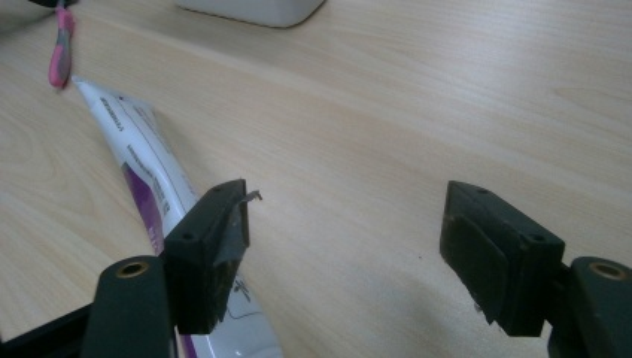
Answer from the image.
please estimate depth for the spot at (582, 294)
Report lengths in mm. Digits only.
57
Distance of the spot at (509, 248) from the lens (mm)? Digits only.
69
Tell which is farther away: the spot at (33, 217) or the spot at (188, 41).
spot at (188, 41)
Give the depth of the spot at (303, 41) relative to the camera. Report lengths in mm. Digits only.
240
